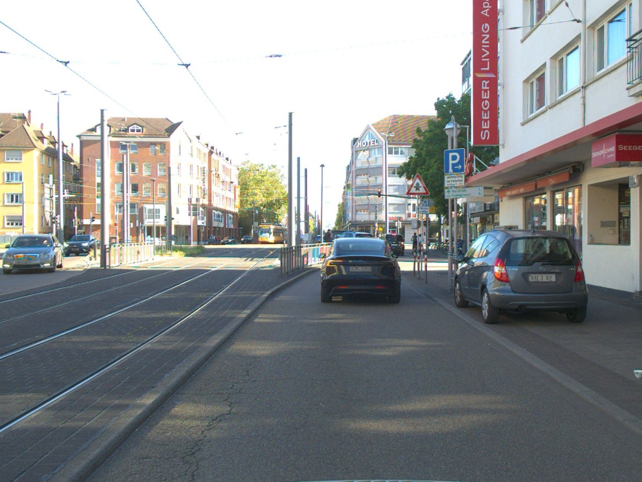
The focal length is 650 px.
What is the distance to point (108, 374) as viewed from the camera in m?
7.13

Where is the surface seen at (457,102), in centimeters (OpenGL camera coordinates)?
(954, 924, -4535)

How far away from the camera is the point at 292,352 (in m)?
8.73

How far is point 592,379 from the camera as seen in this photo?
22.4 ft

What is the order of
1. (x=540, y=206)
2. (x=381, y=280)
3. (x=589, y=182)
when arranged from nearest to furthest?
(x=381, y=280), (x=589, y=182), (x=540, y=206)

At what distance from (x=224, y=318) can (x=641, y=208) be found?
9.36 metres

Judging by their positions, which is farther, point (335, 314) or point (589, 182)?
point (589, 182)

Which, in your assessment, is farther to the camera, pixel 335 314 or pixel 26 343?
pixel 335 314

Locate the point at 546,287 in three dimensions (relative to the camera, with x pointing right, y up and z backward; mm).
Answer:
(3808, -752, -10884)

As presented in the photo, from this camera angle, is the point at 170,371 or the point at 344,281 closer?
the point at 170,371

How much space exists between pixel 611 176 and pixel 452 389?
11.2m

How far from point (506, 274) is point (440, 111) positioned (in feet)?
119

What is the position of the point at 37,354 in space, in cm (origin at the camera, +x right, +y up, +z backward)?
(-355, -135, -839)

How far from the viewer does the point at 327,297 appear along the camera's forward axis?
48.3 ft

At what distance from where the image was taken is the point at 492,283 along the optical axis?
1123 cm

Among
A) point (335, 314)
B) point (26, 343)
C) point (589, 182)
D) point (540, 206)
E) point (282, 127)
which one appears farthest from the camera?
point (282, 127)

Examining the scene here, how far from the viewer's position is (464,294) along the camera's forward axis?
44.7ft

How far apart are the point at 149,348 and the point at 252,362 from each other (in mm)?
1507

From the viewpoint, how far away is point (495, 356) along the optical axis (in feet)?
27.4

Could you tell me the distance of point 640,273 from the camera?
14157 millimetres

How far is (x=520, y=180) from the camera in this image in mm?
23270

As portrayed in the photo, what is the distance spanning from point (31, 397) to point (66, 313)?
673 cm

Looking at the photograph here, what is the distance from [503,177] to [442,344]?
46.7 feet
